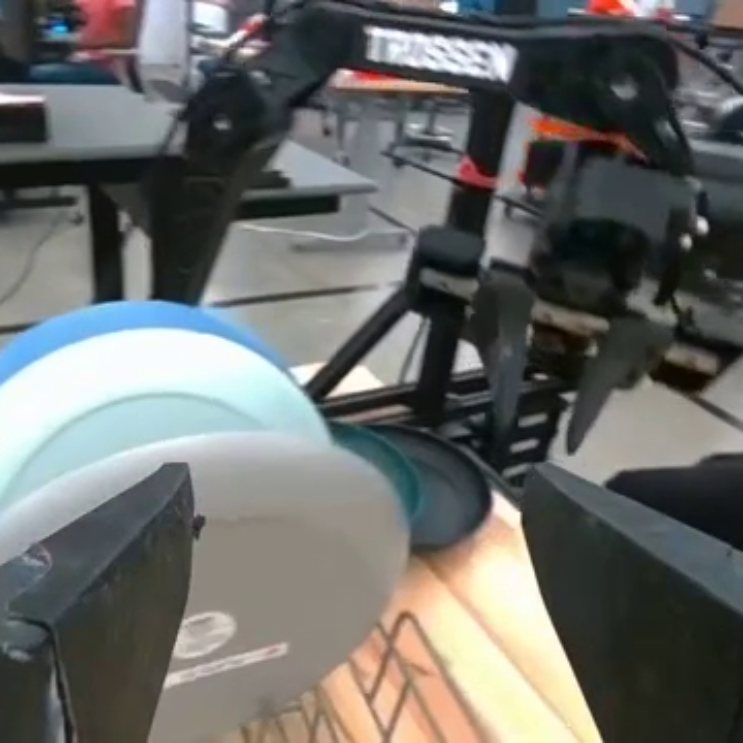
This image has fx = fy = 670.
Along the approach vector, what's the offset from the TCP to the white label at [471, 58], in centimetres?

34.4cm

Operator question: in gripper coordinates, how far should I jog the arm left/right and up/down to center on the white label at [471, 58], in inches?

Right: 3.4in, then up: 3.9in

